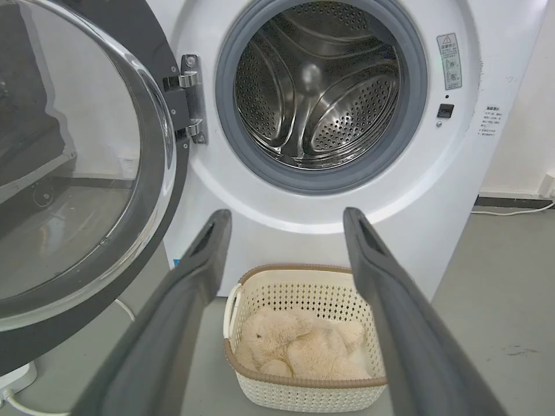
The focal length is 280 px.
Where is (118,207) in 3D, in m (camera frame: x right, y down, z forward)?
(-0.206, -0.001, 0.376)

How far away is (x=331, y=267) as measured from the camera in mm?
601

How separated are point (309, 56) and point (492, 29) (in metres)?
0.411

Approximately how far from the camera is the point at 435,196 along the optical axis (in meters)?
0.496

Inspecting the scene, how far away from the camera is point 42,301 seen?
0.273 meters

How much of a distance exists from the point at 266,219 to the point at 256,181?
0.267 feet

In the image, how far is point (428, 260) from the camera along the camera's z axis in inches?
22.71

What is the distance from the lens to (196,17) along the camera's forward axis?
40.5cm

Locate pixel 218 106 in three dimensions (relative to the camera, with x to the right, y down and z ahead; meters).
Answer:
(-0.099, -0.168, 0.468)

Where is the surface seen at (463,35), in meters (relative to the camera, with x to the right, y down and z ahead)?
(0.266, -0.248, 0.376)

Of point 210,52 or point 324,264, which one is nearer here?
point 210,52

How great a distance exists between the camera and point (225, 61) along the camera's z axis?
432 millimetres

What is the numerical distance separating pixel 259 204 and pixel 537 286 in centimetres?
82.2

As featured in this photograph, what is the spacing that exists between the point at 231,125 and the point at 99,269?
11.40 inches

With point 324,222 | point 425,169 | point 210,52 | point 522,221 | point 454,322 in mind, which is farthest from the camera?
point 522,221

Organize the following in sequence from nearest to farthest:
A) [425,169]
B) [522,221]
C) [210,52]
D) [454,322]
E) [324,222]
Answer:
[210,52]
[425,169]
[324,222]
[454,322]
[522,221]

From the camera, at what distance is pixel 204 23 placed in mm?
410

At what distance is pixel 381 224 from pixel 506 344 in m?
0.428

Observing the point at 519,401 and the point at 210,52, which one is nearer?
the point at 210,52

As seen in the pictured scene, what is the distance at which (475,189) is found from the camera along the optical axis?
1.578 feet

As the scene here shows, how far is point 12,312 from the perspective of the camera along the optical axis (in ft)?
0.810

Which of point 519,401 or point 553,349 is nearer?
point 519,401

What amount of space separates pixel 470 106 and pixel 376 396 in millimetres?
489
